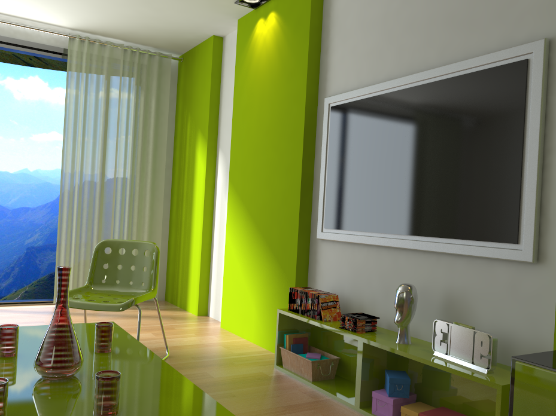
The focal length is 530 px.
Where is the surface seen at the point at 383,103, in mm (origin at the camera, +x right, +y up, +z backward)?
(601, 599, -3044)

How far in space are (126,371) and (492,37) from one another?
7.12ft

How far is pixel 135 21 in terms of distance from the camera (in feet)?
15.5

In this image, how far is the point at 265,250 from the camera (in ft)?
12.9

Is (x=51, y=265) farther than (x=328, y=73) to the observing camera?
Yes

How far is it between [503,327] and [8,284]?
10.3m

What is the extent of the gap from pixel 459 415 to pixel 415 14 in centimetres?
206

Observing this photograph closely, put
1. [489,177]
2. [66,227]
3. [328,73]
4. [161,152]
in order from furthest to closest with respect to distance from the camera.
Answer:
[161,152], [66,227], [328,73], [489,177]

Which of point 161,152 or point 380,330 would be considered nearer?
point 380,330

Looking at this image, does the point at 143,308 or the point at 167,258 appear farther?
the point at 167,258

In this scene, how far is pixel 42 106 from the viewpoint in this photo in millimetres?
10633

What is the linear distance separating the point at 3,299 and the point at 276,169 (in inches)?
343

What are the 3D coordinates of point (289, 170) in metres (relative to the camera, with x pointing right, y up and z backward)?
(0.08, 0.26, -3.72)

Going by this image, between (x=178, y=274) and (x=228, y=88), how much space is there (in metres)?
1.93

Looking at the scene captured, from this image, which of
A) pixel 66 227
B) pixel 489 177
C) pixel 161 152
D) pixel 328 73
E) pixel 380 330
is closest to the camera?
pixel 489 177

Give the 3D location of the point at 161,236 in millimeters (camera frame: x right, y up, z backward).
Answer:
(-1243, -311, -5666)

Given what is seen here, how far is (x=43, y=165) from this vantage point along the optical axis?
10640mm

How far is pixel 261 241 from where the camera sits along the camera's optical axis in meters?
3.99

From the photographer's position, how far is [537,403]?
61.0 inches

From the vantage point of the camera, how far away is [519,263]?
2.30 m

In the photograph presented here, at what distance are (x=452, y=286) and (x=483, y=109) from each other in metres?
0.85

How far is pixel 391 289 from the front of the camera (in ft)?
9.67

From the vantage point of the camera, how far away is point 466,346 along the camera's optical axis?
2277 millimetres
